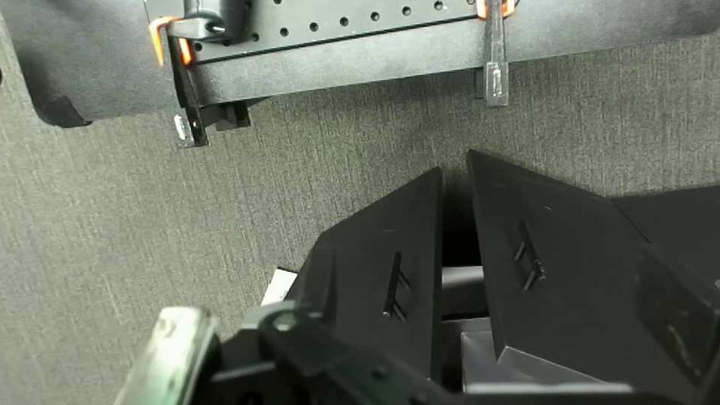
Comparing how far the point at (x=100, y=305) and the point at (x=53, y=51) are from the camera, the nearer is the point at (x=53, y=51).
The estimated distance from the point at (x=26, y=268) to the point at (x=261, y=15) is 140.2 centimeters.
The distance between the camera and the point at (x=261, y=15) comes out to 47.4 centimeters.
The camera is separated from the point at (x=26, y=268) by 155.7 centimeters.
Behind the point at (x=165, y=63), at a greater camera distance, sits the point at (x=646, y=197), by 61.8 centimeters.
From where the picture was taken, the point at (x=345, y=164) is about 130.6 centimeters away.
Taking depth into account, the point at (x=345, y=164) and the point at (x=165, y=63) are 83.6 centimeters apart.
